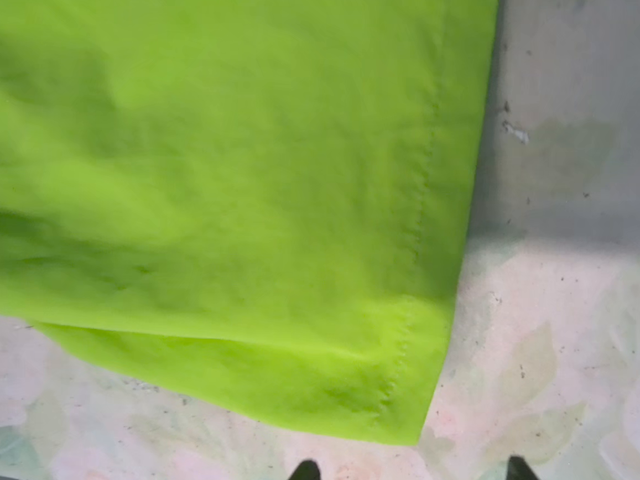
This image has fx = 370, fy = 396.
### Compute the depth of the point at (194,46) in camera coordinates. Report lengths in millimeters. Digits only.
155

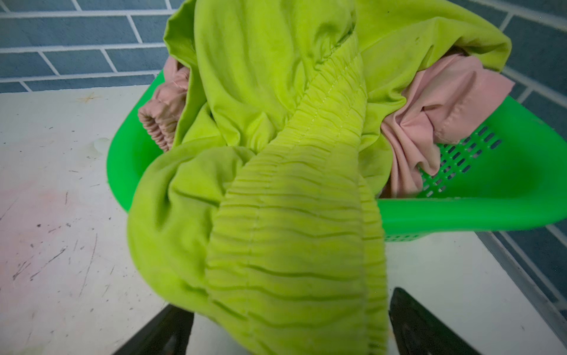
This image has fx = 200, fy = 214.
### Compute the depth of the point at (301,92) in camera coordinates. Report lengths in millimeters. Digits only.
137

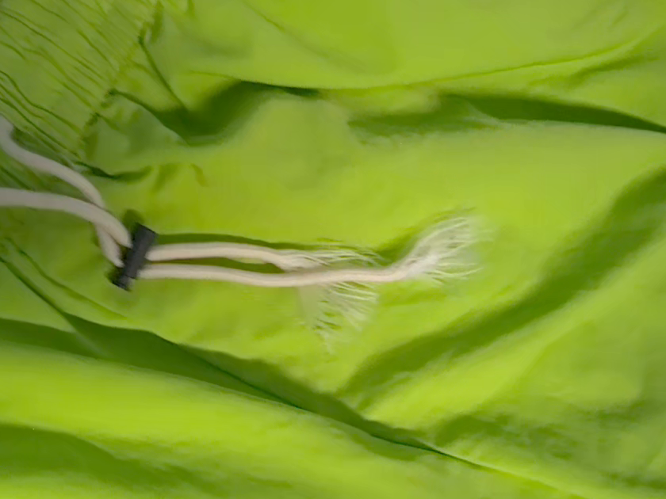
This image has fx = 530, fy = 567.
### Compute the depth of the point at (265,262) in camera coordinates. Report lengths in millimeters. Digits only.
230

